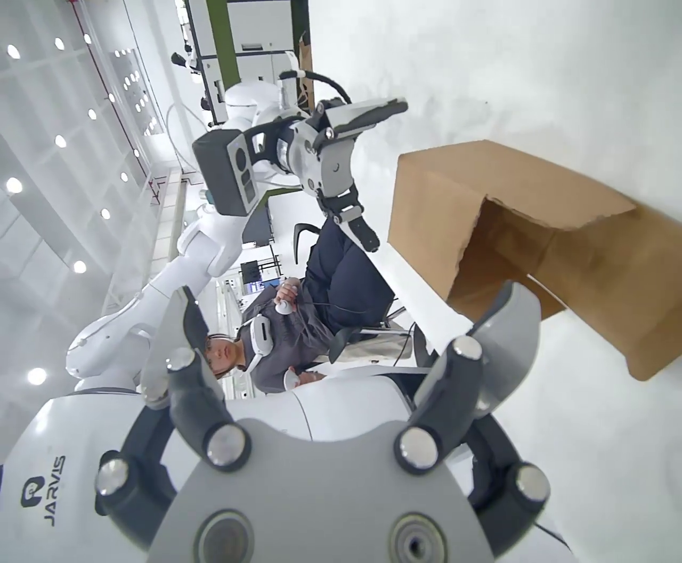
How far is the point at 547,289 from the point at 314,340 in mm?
886

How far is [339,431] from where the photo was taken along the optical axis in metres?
0.395

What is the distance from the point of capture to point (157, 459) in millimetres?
64

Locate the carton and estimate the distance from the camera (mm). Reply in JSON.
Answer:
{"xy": [479, 182], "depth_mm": 134}

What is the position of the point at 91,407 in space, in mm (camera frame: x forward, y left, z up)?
(326, 339, -199)

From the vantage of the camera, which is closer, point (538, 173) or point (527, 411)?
point (538, 173)

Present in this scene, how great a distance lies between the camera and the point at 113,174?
5274 millimetres

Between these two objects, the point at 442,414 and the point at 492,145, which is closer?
the point at 442,414

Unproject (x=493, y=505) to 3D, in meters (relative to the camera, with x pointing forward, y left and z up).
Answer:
(0.057, -0.040, -0.060)

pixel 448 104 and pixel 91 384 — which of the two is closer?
pixel 448 104

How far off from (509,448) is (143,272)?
23.132 ft

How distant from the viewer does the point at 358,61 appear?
331mm

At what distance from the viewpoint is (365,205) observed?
1.461 feet

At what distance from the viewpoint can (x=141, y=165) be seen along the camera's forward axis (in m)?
6.201

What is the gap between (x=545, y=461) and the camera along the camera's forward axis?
0.706 ft

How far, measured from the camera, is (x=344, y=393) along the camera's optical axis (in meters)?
0.453

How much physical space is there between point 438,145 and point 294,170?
0.485ft

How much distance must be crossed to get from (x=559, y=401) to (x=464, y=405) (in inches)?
8.30
